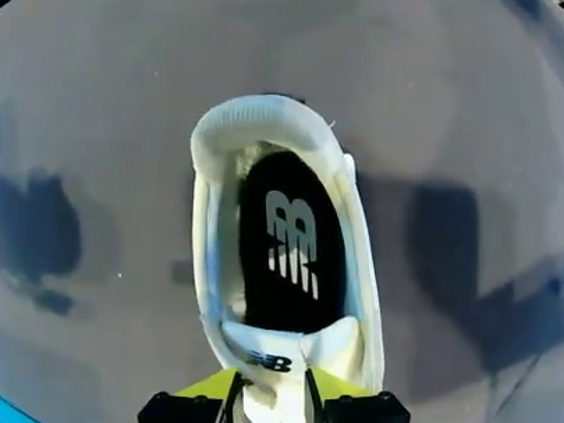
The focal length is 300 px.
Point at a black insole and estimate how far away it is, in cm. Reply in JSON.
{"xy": [287, 213], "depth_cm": 15.5}
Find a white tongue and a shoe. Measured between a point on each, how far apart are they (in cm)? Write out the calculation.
White tongue: at (282, 352), depth: about 11.1 cm
Shoe: at (284, 277), depth: about 16.4 cm
Offset across the image: about 2.6 cm
Depth offset = 16.4 - 11.1 = 5.3 cm
Total distance = sqrt(offset across the image^2 + depth offset^2) = sqrt(2.6^2 + 5.3^2) = 5.9 cm
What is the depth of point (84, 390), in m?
0.241
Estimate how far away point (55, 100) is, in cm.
19.5
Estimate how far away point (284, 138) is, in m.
0.084
